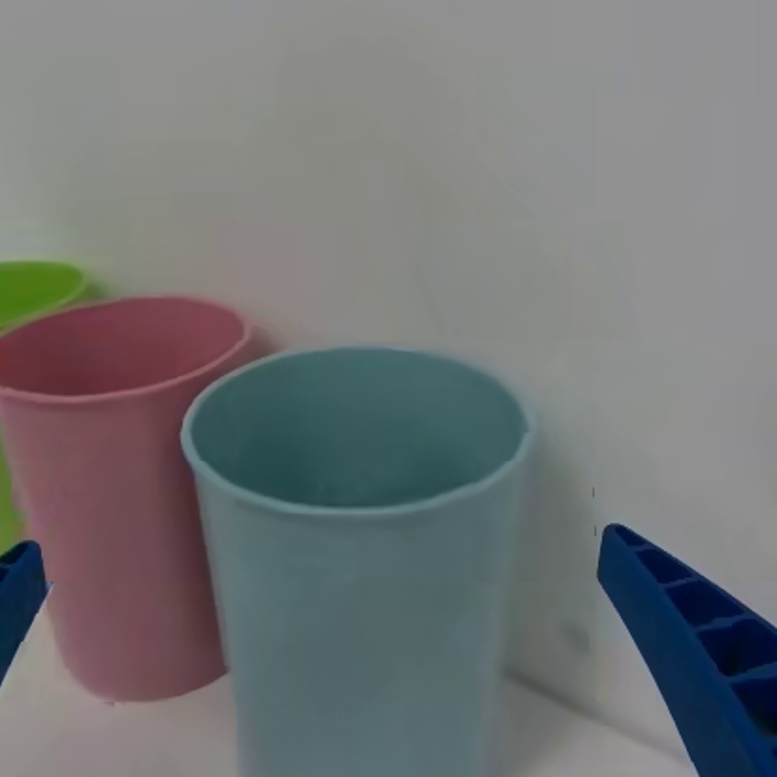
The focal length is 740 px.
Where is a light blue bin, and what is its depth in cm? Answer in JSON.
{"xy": [362, 587], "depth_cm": 29.7}
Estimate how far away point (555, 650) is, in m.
0.457
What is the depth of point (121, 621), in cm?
44.8
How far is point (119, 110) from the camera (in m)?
0.533
